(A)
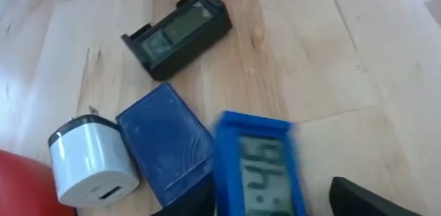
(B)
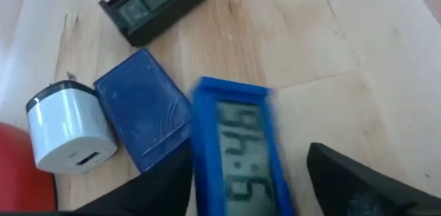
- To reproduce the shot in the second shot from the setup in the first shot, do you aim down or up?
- down
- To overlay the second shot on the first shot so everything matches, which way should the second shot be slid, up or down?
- down
